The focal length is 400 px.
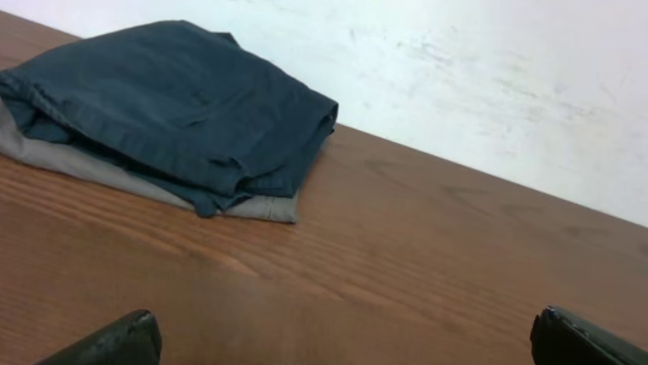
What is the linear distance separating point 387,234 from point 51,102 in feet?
1.06

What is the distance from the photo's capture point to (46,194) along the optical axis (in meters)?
0.33

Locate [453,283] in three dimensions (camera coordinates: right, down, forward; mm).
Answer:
(127, 99, 379)

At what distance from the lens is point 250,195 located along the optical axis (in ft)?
1.24

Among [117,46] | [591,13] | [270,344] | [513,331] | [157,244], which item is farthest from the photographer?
[591,13]

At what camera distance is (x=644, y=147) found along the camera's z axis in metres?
0.56

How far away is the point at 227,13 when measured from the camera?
0.55 meters

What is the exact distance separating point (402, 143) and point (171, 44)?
34.8 centimetres

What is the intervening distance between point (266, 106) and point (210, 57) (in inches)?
3.52

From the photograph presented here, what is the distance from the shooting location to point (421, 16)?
516 millimetres

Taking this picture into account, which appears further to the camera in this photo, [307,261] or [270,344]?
[307,261]

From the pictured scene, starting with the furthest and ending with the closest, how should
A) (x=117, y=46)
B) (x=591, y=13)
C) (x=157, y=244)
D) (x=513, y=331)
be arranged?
1. (x=591, y=13)
2. (x=117, y=46)
3. (x=513, y=331)
4. (x=157, y=244)

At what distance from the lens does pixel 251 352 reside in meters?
0.26

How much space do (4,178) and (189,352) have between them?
0.716ft

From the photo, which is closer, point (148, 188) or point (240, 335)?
point (240, 335)

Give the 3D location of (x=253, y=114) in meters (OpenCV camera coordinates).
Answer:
(-0.073, -0.070, 0.415)

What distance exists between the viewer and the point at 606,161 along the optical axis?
22.97 inches

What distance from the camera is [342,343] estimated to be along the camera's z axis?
286mm

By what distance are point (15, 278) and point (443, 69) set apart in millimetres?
514

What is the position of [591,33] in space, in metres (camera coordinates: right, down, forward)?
(0.353, -0.197, 0.498)

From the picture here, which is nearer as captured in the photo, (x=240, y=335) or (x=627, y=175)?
(x=240, y=335)

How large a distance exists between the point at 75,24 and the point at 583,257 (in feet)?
2.54

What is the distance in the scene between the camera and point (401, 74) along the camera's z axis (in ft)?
1.83
